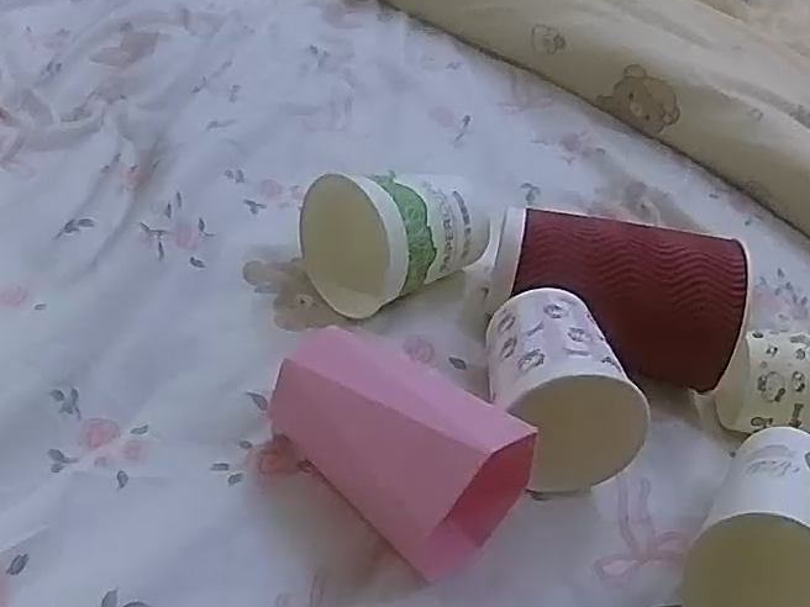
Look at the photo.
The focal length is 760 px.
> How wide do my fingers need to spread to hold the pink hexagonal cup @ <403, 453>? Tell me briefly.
Around 2.4 inches across.
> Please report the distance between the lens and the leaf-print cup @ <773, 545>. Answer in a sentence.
That's 9.8 inches.
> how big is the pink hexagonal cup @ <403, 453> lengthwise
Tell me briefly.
About 4.2 inches.
